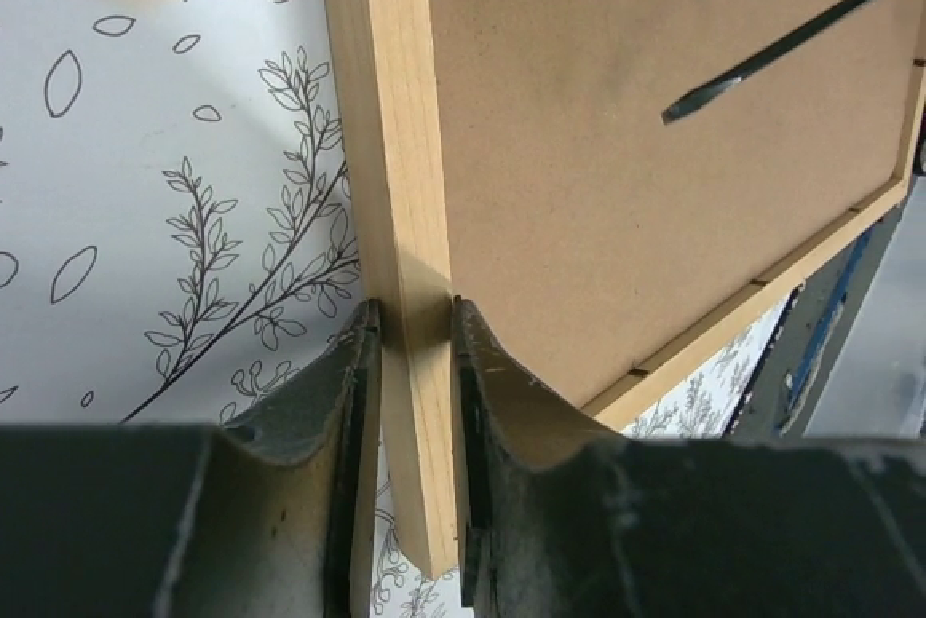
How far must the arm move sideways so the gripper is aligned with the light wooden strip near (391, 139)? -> 0.2 in to the left.
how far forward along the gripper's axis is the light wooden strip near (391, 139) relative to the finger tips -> 0.6 in.
